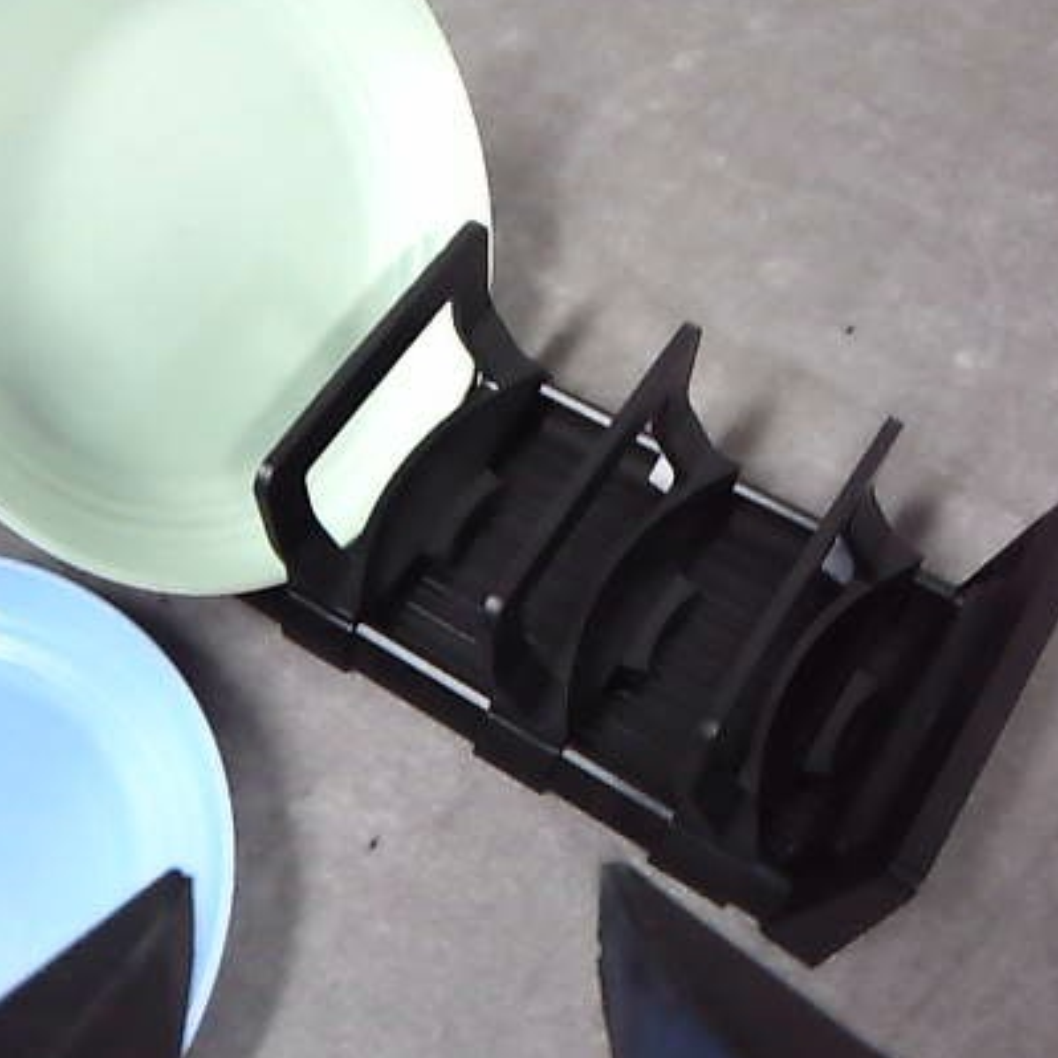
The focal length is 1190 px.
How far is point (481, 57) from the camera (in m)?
0.471
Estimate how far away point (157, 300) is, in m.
0.334
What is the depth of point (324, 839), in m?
0.336
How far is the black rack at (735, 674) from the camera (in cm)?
27.9
